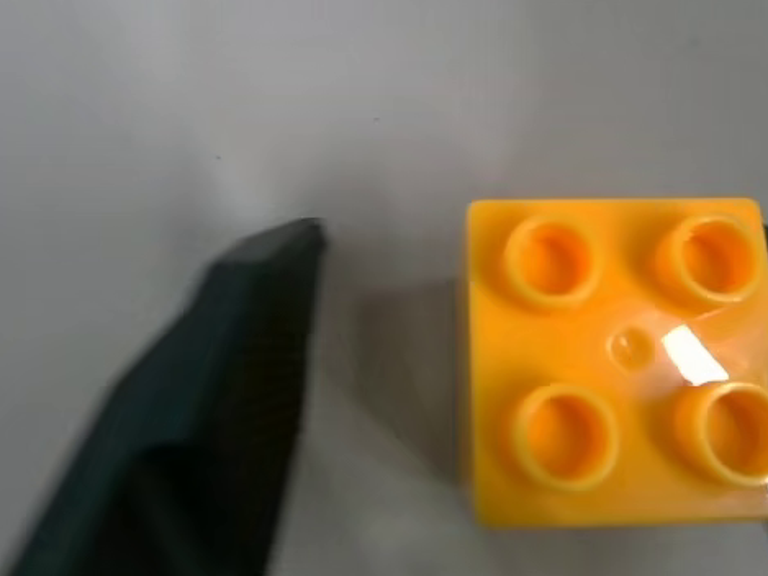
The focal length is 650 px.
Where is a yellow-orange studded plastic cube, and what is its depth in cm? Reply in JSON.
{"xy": [629, 398], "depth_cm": 6.8}
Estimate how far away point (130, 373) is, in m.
0.064
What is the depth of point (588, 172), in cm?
10.9
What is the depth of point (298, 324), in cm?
8.3
